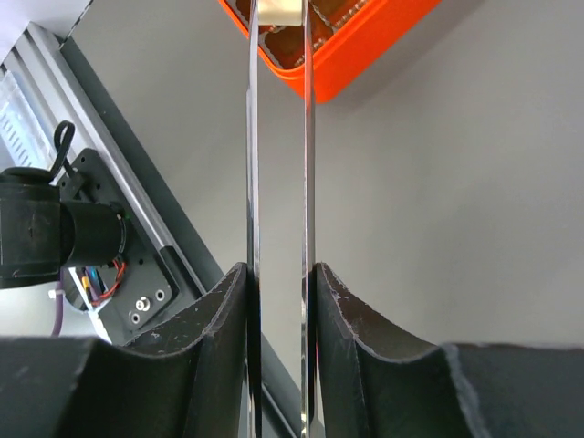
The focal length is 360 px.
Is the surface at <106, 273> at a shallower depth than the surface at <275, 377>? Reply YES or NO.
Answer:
NO
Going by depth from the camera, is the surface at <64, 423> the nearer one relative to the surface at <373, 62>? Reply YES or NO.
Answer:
YES
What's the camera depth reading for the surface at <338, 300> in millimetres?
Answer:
101
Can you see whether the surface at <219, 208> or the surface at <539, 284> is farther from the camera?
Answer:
surface at <219, 208>
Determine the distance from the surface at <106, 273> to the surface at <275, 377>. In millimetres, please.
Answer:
204
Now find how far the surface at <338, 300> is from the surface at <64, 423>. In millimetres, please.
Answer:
79
